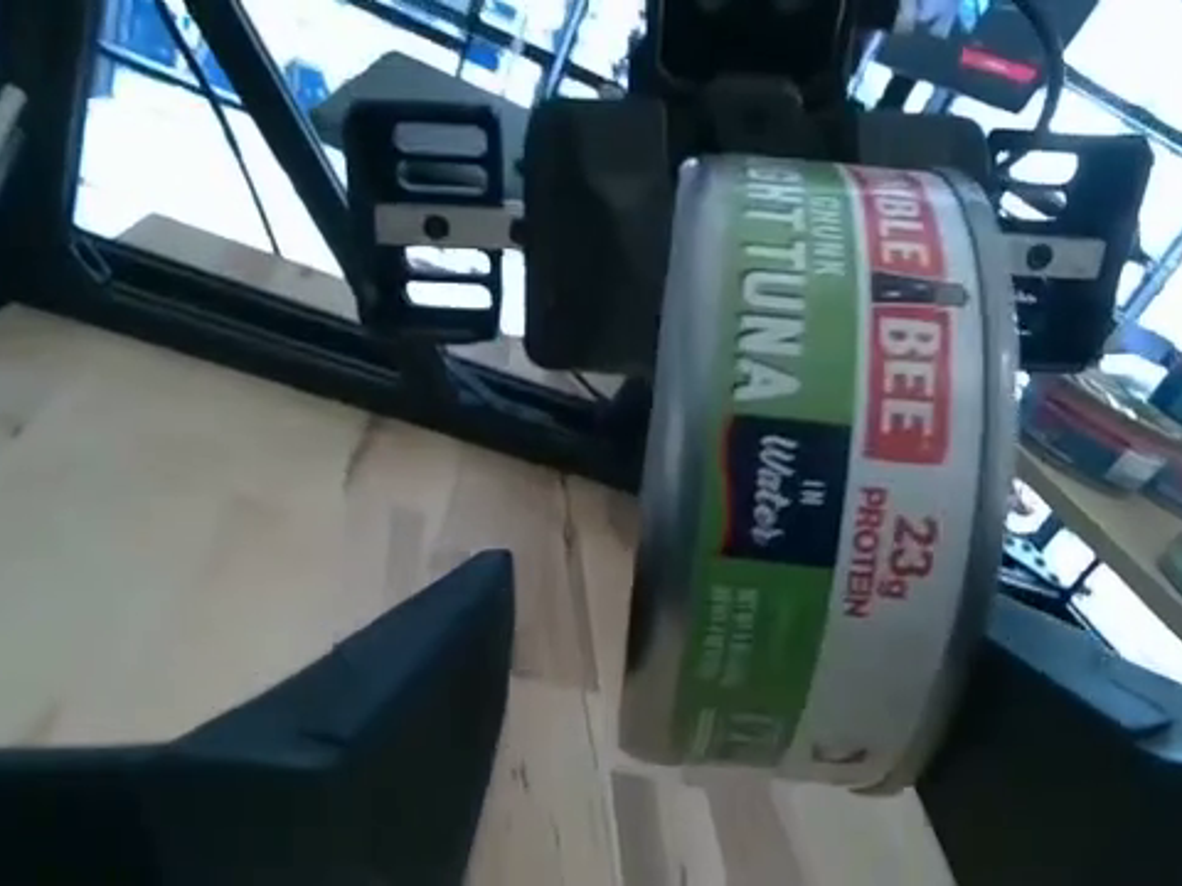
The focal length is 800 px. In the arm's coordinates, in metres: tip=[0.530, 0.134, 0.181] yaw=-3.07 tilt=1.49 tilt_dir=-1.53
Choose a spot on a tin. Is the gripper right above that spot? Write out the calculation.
Tin: pixel (821, 468)
Spot straight below the gripper: (702, 579)
Offset right in the picture ≈ -0.005 m (as if seen from straight overhead; perspective puts the point's pixel right of the landing spot)
Offset up in the picture ≈ -0.026 m (as if seen from straight overhead; perspective puts the point's pixel above the landing spot)
Picture right, in the arm's axes = (cos(yaw), sin(yaw)) = (cos(-3.07), sin(-3.07)) = (-0.997, -0.072)
Picture up, in the arm's axes = (-sin(yaw), cos(yaw)) = (0.072, -0.997)
Move = offset right × picture right + offset up × picture up = -0.005 × (-0.997, -0.072) + (-0.026) × (0.072, -0.997) = (0.003, 0.026) m
Goal = tip + move = (0.530, 0.134) + (0.003, 0.026) = (0.533, 0.160) m
Distance to move = √(0.003² + 0.026²) = 0.026 m
Lined up (within 0.02 m)? 0.026 ≥ 0.02, so no
